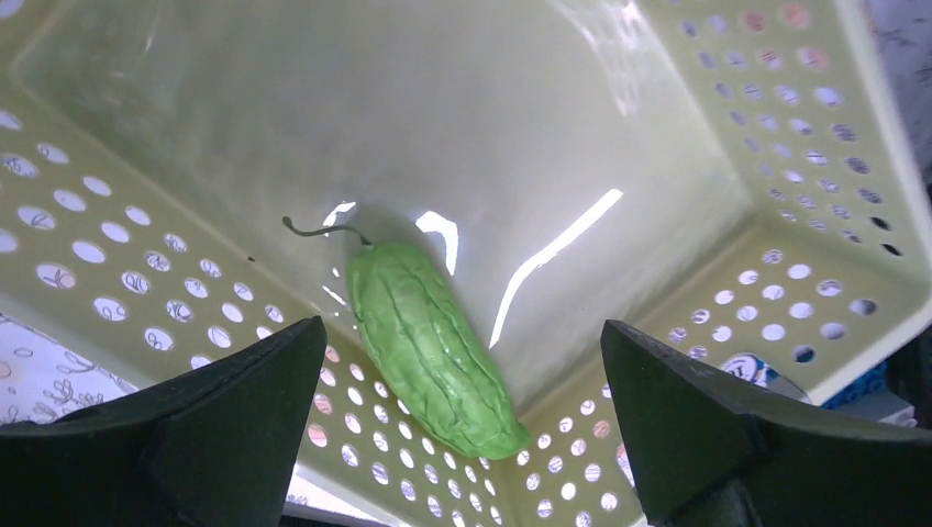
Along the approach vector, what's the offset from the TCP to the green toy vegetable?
The green toy vegetable lies ahead of the gripper tips, along the gripper axis, by 0.013 metres.
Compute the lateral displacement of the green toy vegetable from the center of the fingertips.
The sideways correction needed to align the end effector with the green toy vegetable is 0.013 metres left.
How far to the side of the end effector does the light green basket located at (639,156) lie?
The horizontal offset in the image from the tool tip to the light green basket is 0.080 metres right.
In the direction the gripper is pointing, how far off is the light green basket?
The fingertips would draw even with the light green basket after a forward move of 0.096 metres.
